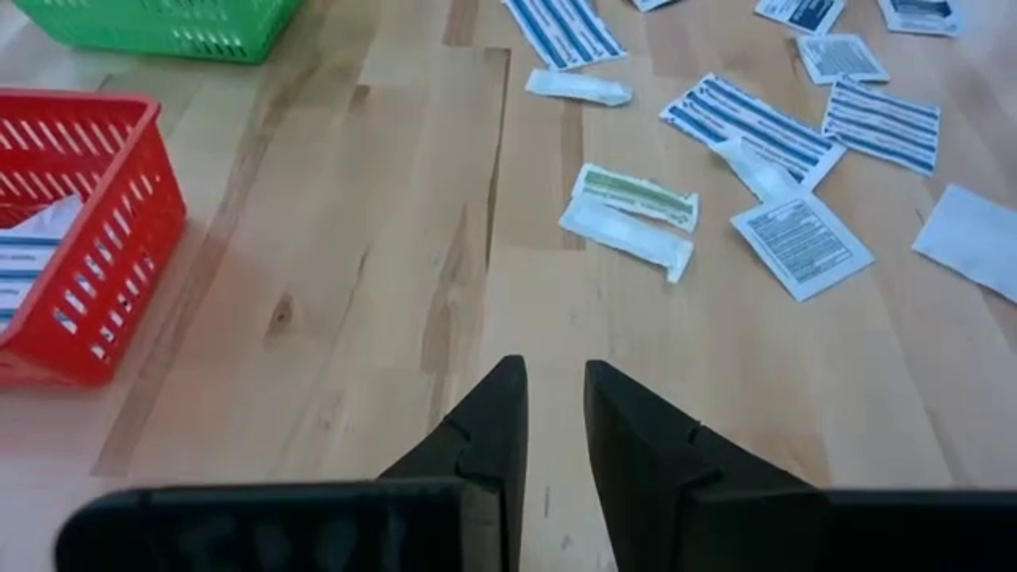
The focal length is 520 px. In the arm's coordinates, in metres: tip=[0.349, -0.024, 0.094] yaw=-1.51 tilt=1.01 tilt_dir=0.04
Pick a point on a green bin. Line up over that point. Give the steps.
Green bin: at (228, 30)
Going straight down, the gripper lands at: (533, 496)
Gap right in the picture ≈ -0.167 m
Gap up in the picture ≈ 0.233 m
Picture right, in the arm's axes = (cos(yaw), sin(yaw)) = (cos(-1.51), sin(-1.51)) = (0.061, -0.998)
Picture up, in the arm's axes = (-sin(yaw), cos(yaw)) = (0.998, 0.061)
Move = gap right × picture right + gap up × picture up = -0.167 × (0.061, -0.998) + 0.233 × (0.998, 0.061) = (0.222, 0.181) m
New position = tip + move = (0.349, -0.024) + (0.222, 0.181) = (0.571, 0.157) m
Distance to move = √(0.222² + 0.181²) = 0.286 m
Lined up before the move (within 0.02 m)? 0.286 ≥ 0.02, so no
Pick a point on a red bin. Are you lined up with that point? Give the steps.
Red bin: at (83, 148)
Going straight down, the gripper lands at: (533, 496)
Gap right in the picture ≈ -0.190 m
Gap up in the picture ≈ 0.125 m
Picture right, in the arm's axes = (cos(yaw), sin(yaw)) = (cos(-1.51), sin(-1.51)) = (0.061, -0.998)
Picture up, in the arm's axes = (-sin(yaw), cos(yaw)) = (0.998, 0.061)
Move = gap right × picture right + gap up × picture up = -0.190 × (0.061, -0.998) + 0.125 × (0.998, 0.061) = (0.113, 0.197) m
New position = tip + move = (0.349, -0.024) + (0.113, 0.197) = (0.462, 0.173) m
Distance to move = √(0.113² + 0.197²) = 0.227 m
Lined up (within 0.02 m)? 0.227 ≥ 0.02, so no
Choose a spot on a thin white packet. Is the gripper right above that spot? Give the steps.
Thin white packet: at (556, 85)
Going straight down, the gripper lands at: (533, 496)
Gap right in the picture ≈ 0.017 m
Gap up in the picture ≈ 0.225 m
Picture right, in the arm's axes = (cos(yaw), sin(yaw)) = (cos(-1.51), sin(-1.51)) = (0.061, -0.998)
Picture up, in the arm's axes = (-sin(yaw), cos(yaw)) = (0.998, 0.061)
Move = gap right × picture right + gap up × picture up = 0.017 × (0.061, -0.998) + 0.225 × (0.998, 0.061) = (0.226, -0.003) m
New position = tip + move = (0.349, -0.024) + (0.226, -0.003) = (0.575, -0.027) m
Distance to move = √(0.226² + (-0.003)²) = 0.226 m
Lined up (within 0.02 m)? 0.226 ≥ 0.02, so no
